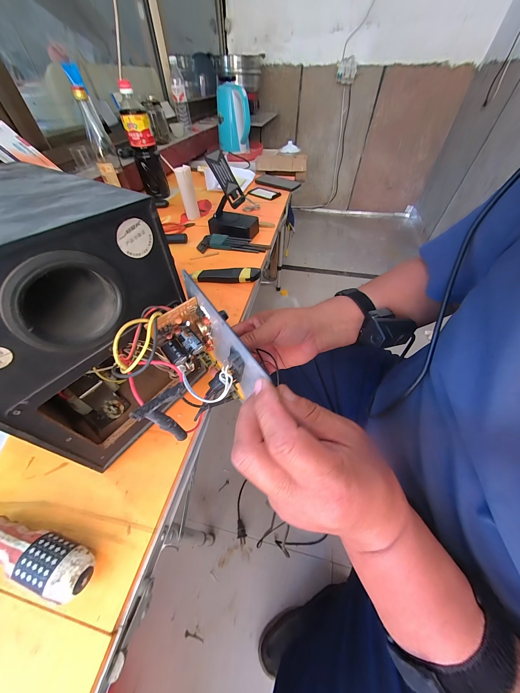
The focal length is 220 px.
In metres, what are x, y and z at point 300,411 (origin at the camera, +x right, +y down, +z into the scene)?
(0.029, 0.046, 0.160)

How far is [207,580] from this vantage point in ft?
1.841

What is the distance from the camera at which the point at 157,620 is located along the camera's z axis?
515 mm

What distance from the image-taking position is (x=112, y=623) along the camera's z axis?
0.580 ft

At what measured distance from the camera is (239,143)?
1173 mm

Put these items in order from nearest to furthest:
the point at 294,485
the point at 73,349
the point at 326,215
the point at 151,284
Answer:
the point at 294,485 → the point at 73,349 → the point at 151,284 → the point at 326,215

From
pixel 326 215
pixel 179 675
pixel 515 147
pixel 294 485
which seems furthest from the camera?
pixel 326 215

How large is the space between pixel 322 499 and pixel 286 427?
0.043 m

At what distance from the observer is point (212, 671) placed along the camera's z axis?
1.556ft

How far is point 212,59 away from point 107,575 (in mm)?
2041

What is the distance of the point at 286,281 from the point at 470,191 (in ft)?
3.431

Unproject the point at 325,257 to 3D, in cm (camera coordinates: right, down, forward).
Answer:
(43.9, -59.8, 150.5)

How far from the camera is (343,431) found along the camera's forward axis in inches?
6.19

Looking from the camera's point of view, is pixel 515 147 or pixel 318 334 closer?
pixel 318 334

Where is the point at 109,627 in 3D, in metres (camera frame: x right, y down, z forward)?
(-0.117, 0.218, 0.175)

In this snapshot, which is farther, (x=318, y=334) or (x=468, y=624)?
(x=318, y=334)

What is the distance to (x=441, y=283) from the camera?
0.885 feet

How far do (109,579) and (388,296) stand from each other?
0.416 m

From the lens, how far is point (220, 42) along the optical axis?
1.534 m

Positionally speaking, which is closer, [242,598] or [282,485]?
[282,485]

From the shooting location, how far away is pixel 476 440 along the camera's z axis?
0.533ft

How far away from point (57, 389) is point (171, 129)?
1.295 m

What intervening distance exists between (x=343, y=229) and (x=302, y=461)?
6.392 ft
